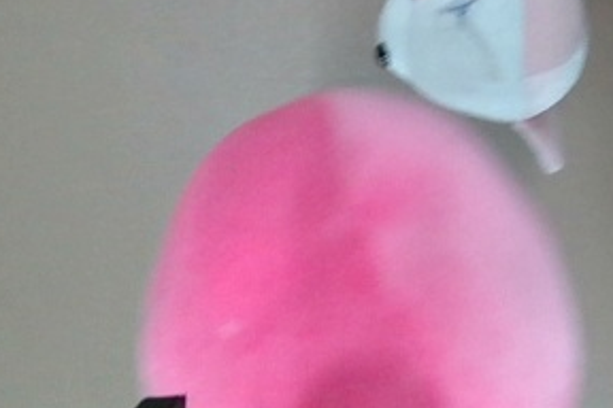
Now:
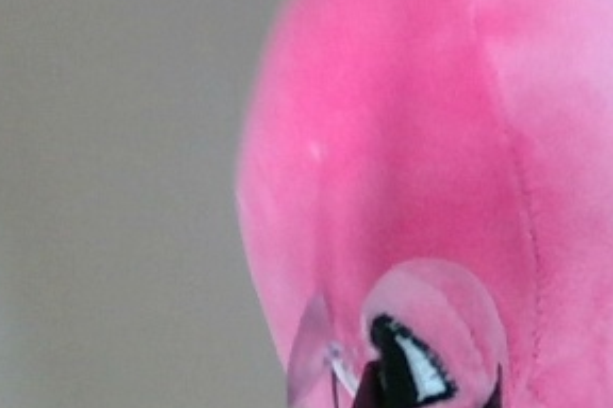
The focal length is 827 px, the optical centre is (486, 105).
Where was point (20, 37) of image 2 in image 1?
out of view
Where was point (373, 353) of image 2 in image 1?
moved
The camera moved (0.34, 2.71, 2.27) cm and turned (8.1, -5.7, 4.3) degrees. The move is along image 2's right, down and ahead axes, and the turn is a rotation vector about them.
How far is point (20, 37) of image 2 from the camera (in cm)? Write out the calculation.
Same point in image 1: out of view, so can't triangulate
Depth ≈ 52.6 cm
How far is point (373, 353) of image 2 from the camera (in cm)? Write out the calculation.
Same point in image 1: it moved, so can't triangulate
Depth ≈ 13.4 cm
